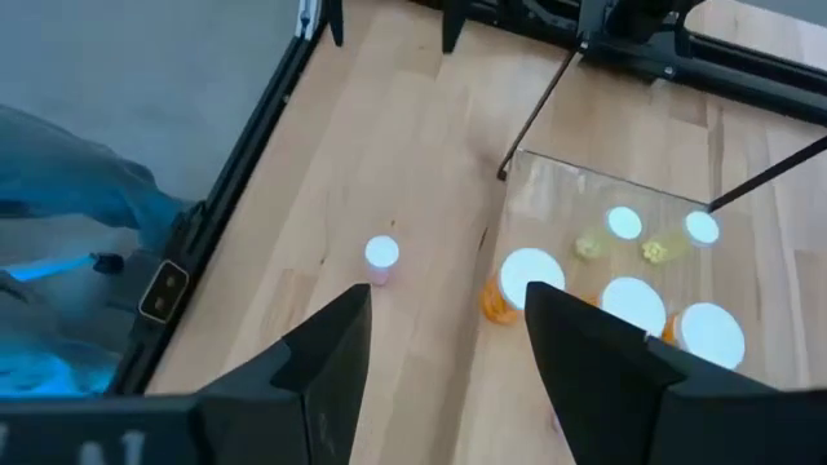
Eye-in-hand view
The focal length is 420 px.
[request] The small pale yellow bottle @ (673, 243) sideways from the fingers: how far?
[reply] Right by 20.3 cm
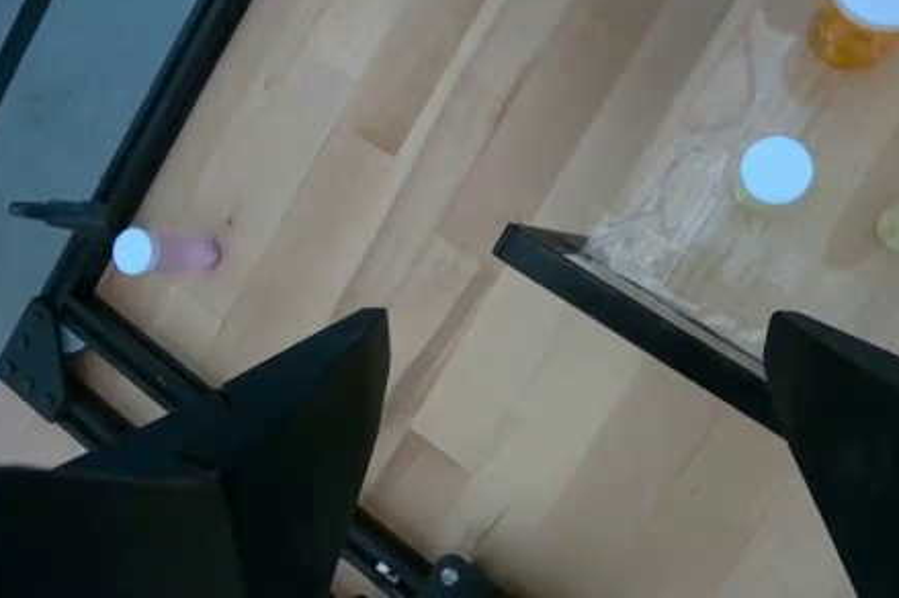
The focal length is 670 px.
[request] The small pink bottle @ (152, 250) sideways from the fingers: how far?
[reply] Left by 21.6 cm
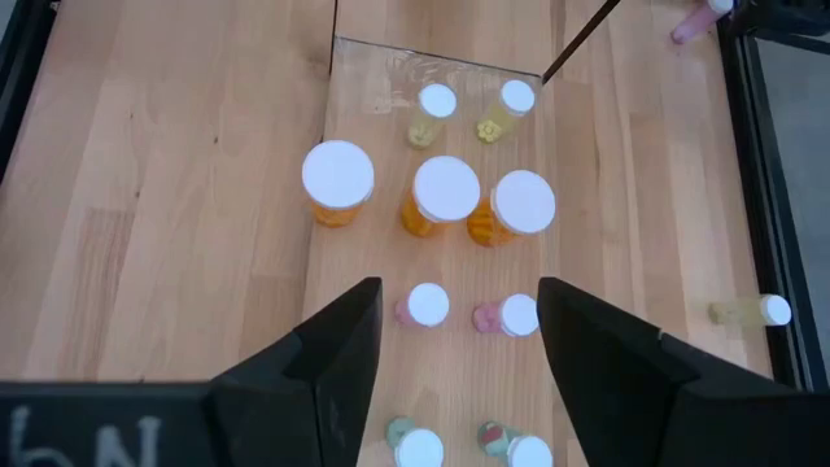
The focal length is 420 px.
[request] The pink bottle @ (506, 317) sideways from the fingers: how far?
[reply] Right by 4.9 cm
